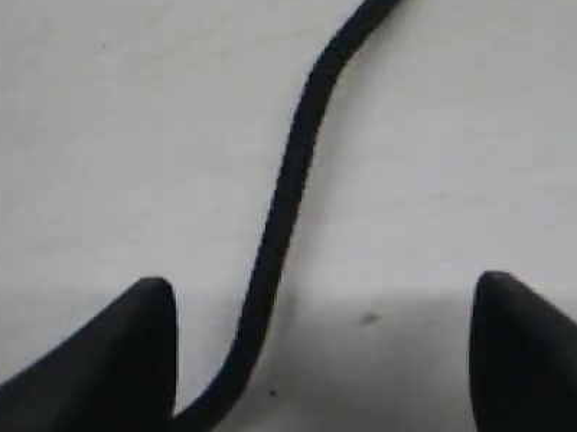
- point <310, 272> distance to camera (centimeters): 16.3
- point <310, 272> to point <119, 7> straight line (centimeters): 8.9
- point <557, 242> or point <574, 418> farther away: point <557, 242>
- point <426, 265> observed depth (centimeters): 15.8
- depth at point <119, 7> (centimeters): 18.9
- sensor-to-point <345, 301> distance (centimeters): 16.0
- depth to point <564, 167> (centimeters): 15.6
